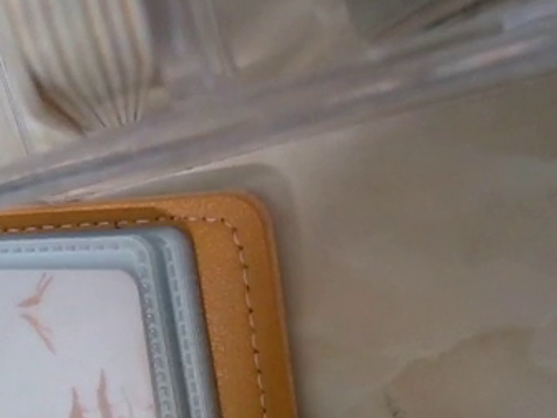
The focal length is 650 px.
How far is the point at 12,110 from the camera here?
0.10 m

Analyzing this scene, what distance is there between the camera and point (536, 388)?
8.1cm

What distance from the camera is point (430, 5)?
7.6 centimetres

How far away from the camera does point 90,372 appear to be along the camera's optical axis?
93 mm

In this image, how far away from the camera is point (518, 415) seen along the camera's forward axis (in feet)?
0.27

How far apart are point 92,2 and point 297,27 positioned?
2.8cm

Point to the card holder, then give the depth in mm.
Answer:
(247,322), 87 mm

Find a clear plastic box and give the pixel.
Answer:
(96,25)

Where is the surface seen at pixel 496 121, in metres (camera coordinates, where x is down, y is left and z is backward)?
(-0.010, -0.026, -0.077)

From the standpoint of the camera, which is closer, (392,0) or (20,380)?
(392,0)

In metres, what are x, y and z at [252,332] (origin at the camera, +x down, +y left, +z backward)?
(0.017, 0.003, -0.088)

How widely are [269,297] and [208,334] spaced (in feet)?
0.03

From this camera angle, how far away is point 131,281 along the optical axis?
0.09 meters

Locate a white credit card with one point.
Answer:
[14,390]

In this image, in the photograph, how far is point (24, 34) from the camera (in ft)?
0.30

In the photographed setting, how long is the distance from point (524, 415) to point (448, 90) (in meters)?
0.04

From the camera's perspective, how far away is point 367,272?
85mm

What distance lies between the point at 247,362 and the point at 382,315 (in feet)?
0.06
